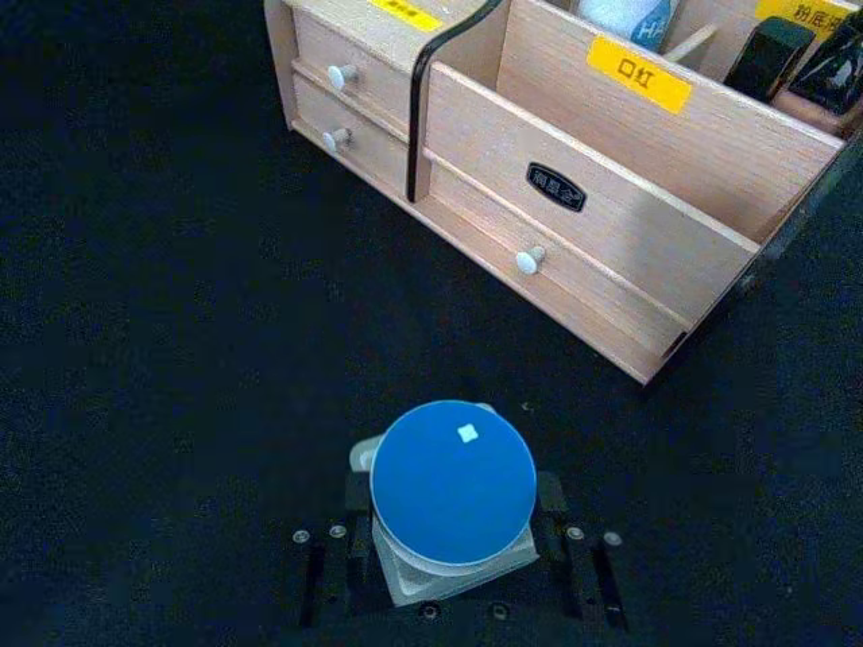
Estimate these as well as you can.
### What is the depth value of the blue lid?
15.1 cm

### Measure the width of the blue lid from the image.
4.6 cm

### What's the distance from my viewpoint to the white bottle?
23.7 cm

